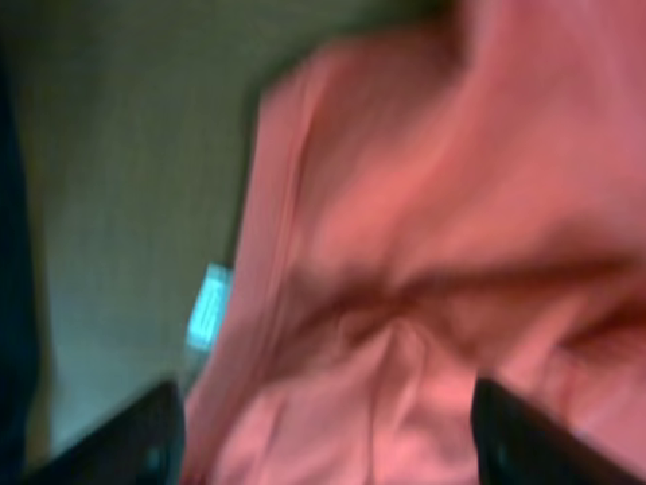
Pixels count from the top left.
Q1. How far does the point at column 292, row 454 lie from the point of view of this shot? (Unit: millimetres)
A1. 214

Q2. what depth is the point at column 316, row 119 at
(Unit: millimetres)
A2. 203

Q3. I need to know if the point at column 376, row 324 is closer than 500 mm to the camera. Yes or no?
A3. Yes

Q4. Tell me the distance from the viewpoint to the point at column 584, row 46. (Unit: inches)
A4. 8.1

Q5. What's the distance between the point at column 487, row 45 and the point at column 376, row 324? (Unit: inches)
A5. 5.6

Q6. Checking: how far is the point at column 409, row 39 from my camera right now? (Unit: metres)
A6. 0.203

